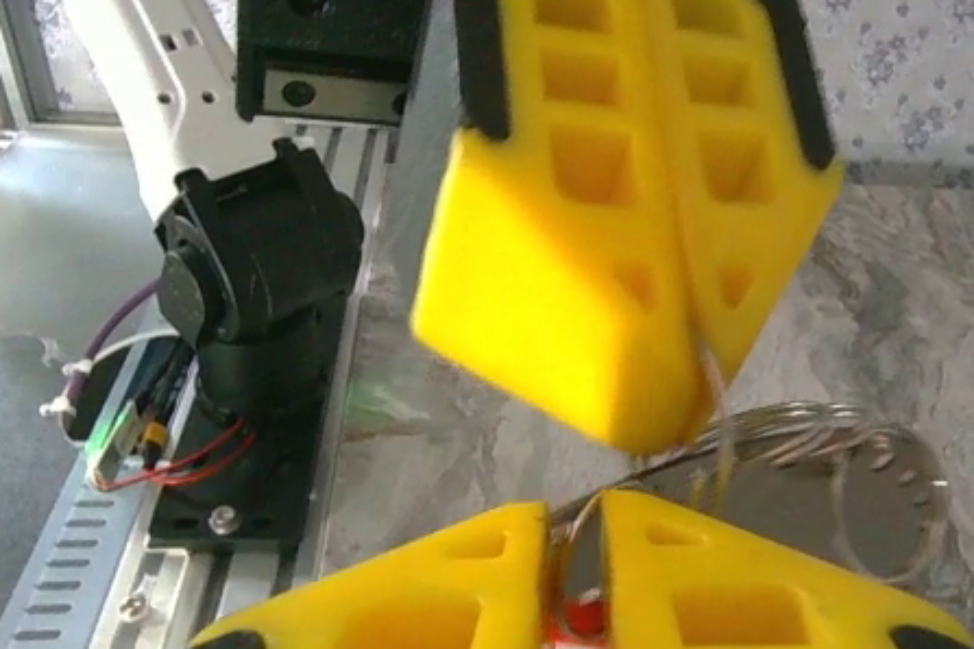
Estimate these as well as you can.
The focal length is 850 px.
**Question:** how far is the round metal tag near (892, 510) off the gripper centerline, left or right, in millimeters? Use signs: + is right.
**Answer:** +42

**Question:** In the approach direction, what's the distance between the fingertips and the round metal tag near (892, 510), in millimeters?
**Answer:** 14

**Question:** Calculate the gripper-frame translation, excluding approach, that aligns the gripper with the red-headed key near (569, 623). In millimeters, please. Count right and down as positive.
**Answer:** (-1, +5)

